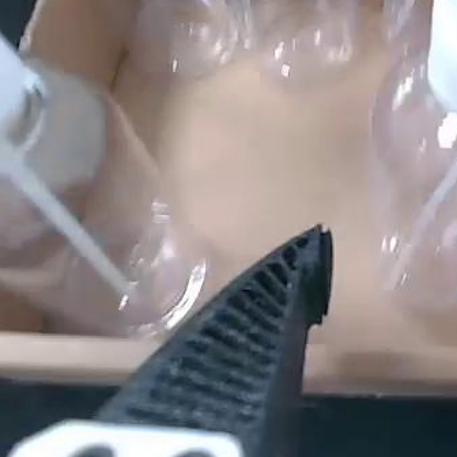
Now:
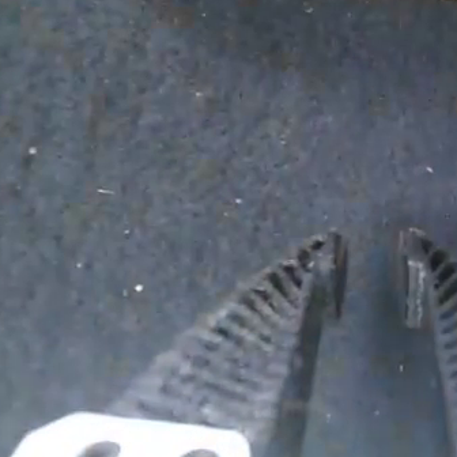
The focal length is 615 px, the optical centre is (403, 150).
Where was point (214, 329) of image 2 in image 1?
on the gripper
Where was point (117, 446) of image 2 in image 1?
on the gripper
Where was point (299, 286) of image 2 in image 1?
on the gripper
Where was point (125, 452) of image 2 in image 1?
on the gripper
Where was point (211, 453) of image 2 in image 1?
on the gripper
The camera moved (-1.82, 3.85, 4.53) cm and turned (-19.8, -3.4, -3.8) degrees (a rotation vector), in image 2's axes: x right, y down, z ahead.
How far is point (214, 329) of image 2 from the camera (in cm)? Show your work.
Same point in image 1: it moves with the camera, so can't triangulate
Depth ≈ 9.8 cm
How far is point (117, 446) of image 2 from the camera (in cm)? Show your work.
Same point in image 1: it moves with the camera, so can't triangulate
Depth ≈ 7.5 cm
